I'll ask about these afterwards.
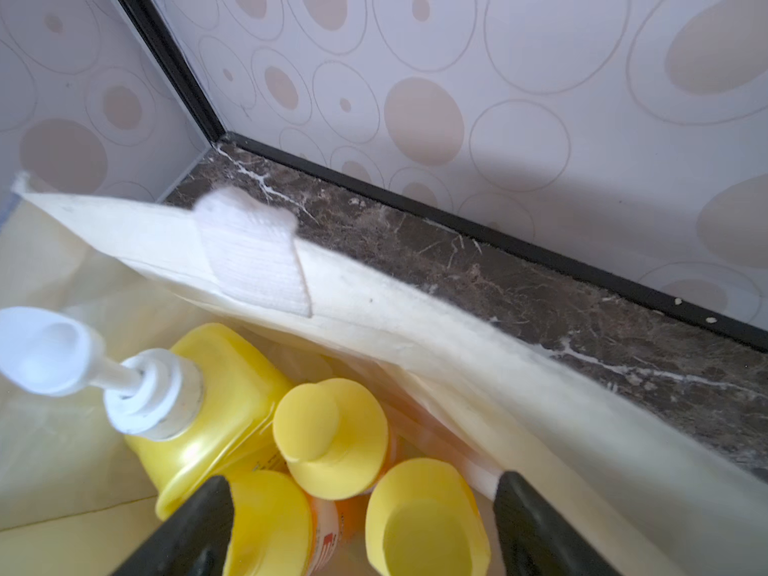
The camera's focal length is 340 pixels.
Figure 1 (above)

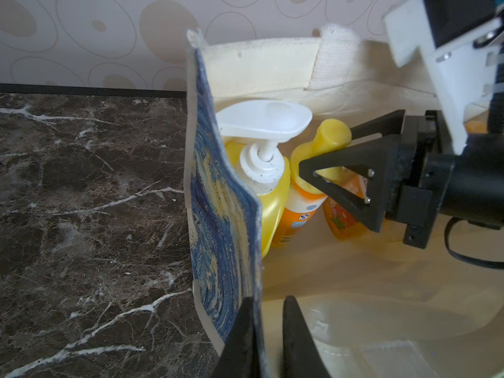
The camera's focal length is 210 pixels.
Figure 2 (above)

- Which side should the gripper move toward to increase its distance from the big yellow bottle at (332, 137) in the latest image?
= left
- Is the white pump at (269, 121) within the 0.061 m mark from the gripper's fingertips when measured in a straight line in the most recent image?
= No
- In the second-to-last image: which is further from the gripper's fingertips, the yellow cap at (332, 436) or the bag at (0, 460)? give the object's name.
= bag
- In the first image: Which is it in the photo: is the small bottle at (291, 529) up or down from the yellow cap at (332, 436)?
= down
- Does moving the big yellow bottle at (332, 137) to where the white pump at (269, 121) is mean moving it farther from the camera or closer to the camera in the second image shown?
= closer
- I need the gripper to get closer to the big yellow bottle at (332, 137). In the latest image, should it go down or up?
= up
